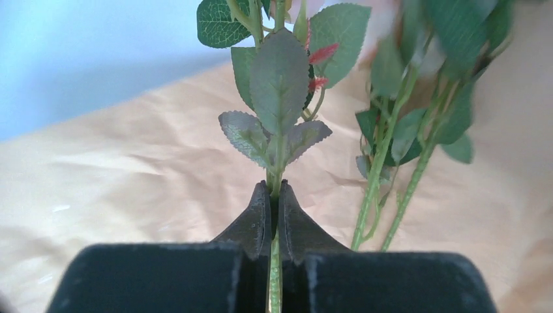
The spot at (44, 38): more than 49 cm from the lens or not? (Y/N)
=> N
Estimate the distance between the camera and the spot at (110, 279). (Unit: cm)
=> 3.0 cm
Please tell me the depth of the spot at (252, 208) as seen from the camera. (Unit: cm)
=> 10.5 cm
Based on this photo, what's the distance between the spot at (110, 279) and the spot at (37, 149)? (Unit: cm)
=> 25.8 cm
how far is the spot at (388, 29) from the spot at (44, 38) in real life
(Unit: cm)
=> 33.5 cm
